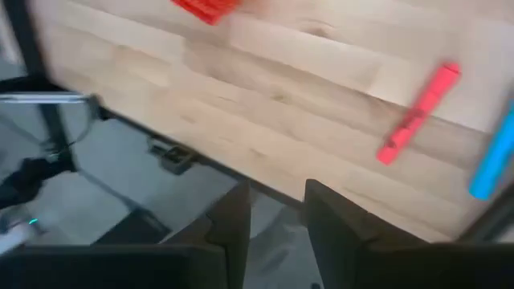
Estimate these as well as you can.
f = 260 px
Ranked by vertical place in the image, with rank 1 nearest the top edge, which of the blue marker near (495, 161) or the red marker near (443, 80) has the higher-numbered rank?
The blue marker.

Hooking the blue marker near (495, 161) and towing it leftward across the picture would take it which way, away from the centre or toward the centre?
Toward the centre.

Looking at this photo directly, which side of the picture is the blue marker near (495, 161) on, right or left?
Right.

